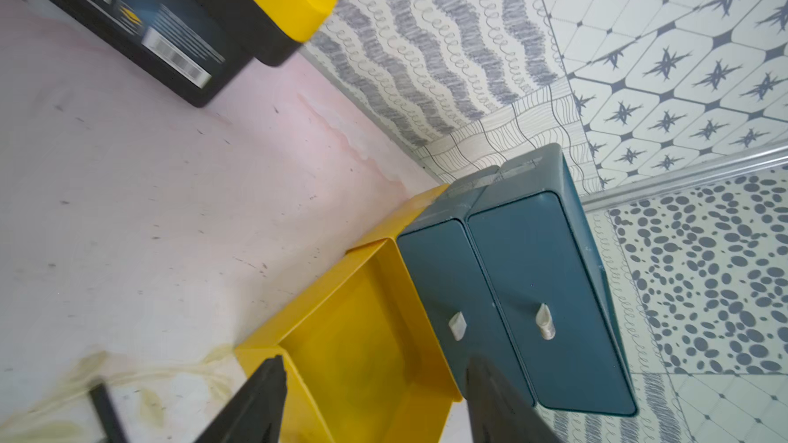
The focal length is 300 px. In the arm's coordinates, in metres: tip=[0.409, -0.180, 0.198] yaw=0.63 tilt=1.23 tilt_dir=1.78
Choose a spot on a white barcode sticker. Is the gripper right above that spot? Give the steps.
White barcode sticker: pixel (156, 41)
Going straight down, the gripper lands at: (167, 391)
Gap right in the picture ≈ -0.092 m
Gap up in the picture ≈ 0.195 m
Picture right, in the arm's axes = (cos(yaw), sin(yaw)) = (cos(0.63), sin(0.63)) = (0.808, 0.589)
Picture up, in the arm's axes = (-sin(yaw), cos(yaw)) = (-0.589, 0.808)
Move = gap right × picture right + gap up × picture up = -0.092 × (0.808, 0.589) + 0.195 × (-0.589, 0.808) = (-0.189, 0.103) m
New position = tip + move = (0.409, -0.180) + (-0.189, 0.103) = (0.220, -0.077) m
Distance to move = √((-0.189)² + 0.103²) = 0.215 m
Lined up (within 0.02 m)? 0.215 ≥ 0.02, so no
